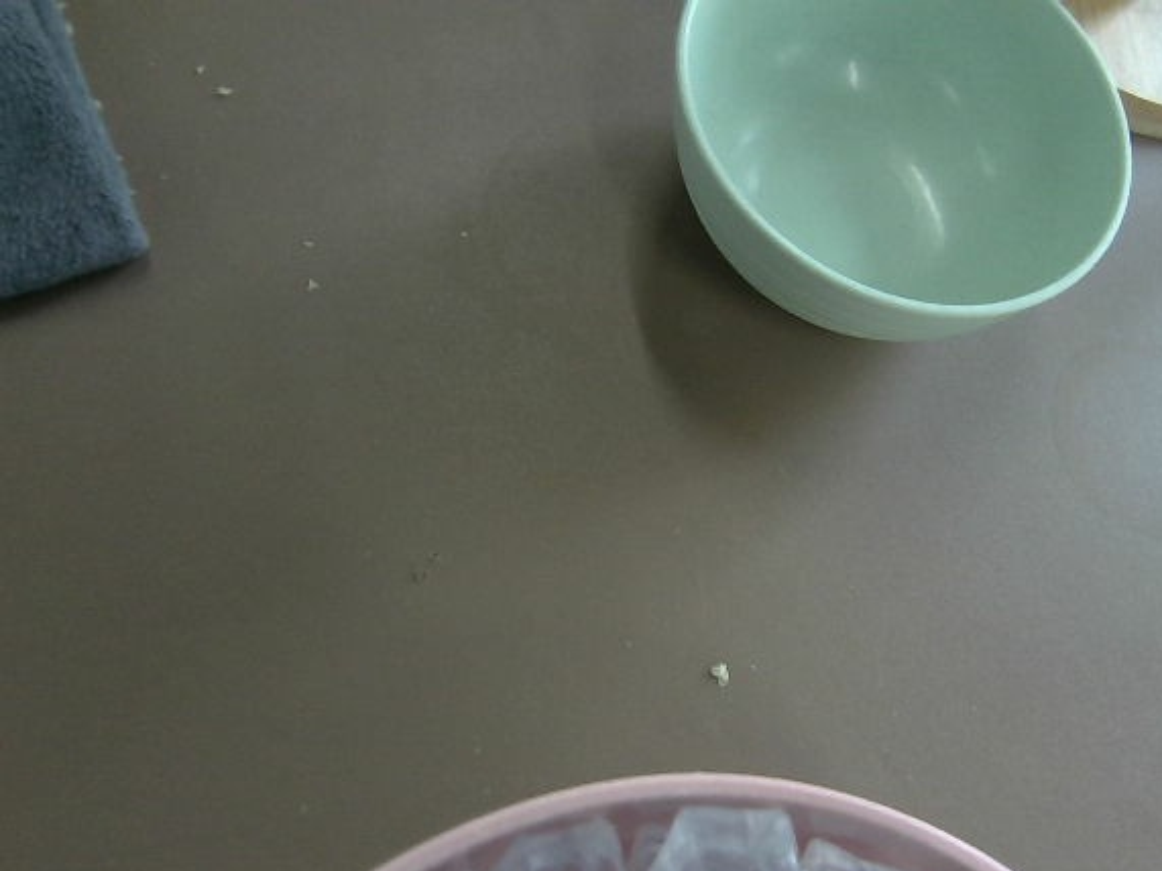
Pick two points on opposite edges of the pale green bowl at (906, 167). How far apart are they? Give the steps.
Actual size: about 12.9 cm
Edges: (682, 169), (1130, 169)
Size in pixels = 1130 - 682 = 448 px
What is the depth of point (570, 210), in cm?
29.0
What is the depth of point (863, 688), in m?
0.265
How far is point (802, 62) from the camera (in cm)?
29.5
